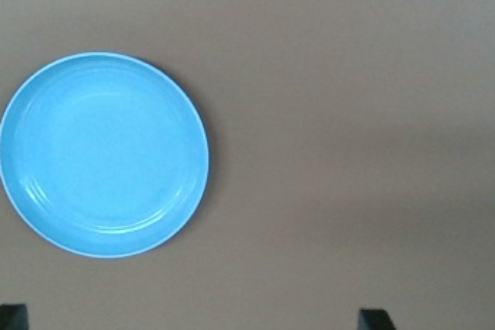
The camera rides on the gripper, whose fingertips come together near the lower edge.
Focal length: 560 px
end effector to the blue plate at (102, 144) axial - 38.0 centimetres
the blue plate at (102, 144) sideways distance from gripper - left 11.4 centimetres
